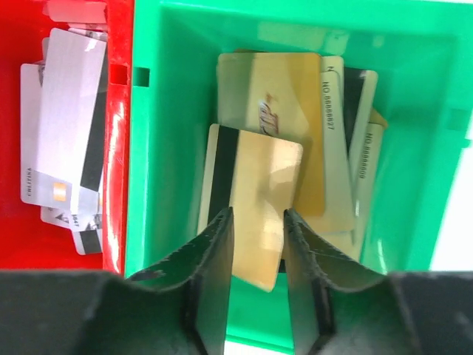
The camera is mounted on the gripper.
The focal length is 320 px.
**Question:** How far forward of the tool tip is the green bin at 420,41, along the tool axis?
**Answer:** Around 2 cm to go.

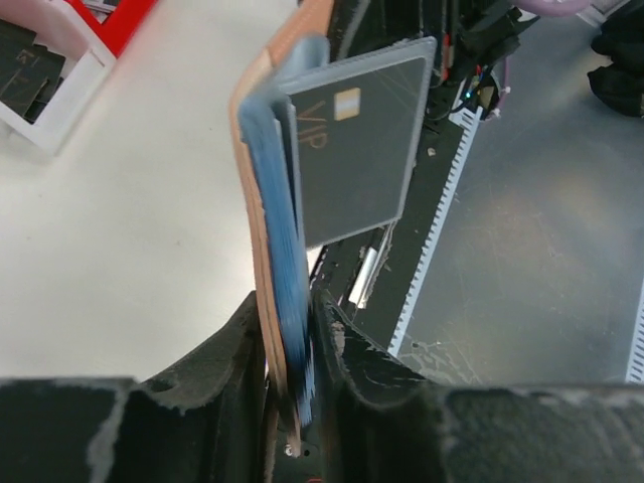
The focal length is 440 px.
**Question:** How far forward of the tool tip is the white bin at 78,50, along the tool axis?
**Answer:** Around 33 cm to go.

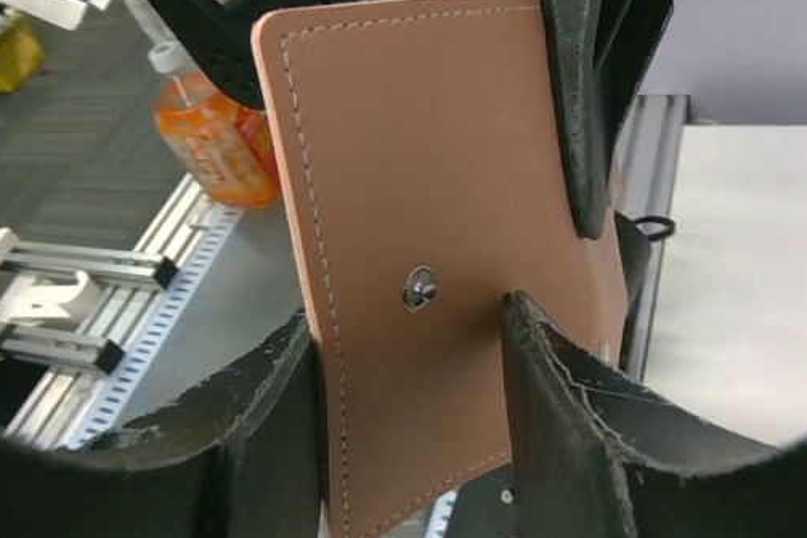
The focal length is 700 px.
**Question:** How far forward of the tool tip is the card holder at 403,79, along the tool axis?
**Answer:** Around 2 cm to go.

